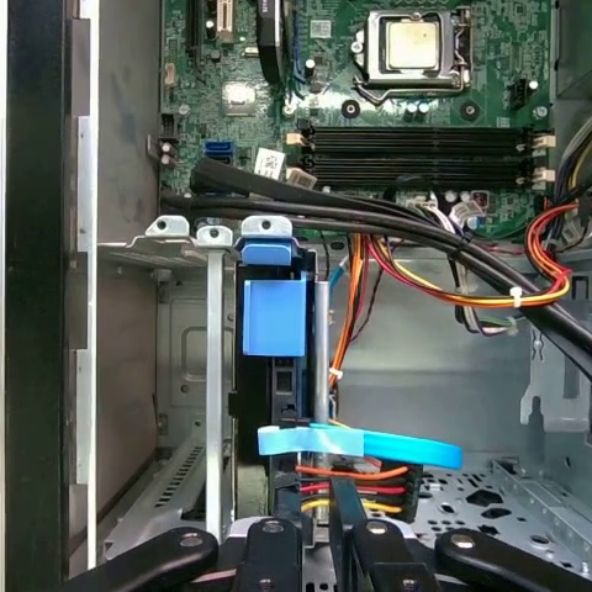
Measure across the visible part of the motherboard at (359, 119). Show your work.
True size ~ 24.3 cm
Opposite edges: (162, 119), (549, 119)
Apparent size = 549 - 162 = 387 px
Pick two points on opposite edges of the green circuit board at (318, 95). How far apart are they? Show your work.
True size ~ 24.5 cm
Opposite edges: (162, 95), (549, 95)
Apparent size = 549 - 162 = 387 px
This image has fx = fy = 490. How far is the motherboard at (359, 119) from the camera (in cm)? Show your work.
Depth = focal length * true size / apparent size = 490 * 24.3 / 387 = 30.8 cm
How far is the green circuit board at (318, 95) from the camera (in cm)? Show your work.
Depth = focal length * true size / apparent size = 490 * 24.5 / 387 = 31.0 cm
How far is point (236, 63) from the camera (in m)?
0.308
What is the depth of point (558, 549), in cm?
21.6
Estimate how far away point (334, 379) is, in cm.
25.5
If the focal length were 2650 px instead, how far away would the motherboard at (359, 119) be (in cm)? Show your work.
Depth = focal length * true size / apparent size = 2650 * 24.3 / 387 = 166.4 cm
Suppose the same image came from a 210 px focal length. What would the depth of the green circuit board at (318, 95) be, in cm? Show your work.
Depth = focal length * true size / apparent size = 210 * 24.5 / 387 = 13.3 cm
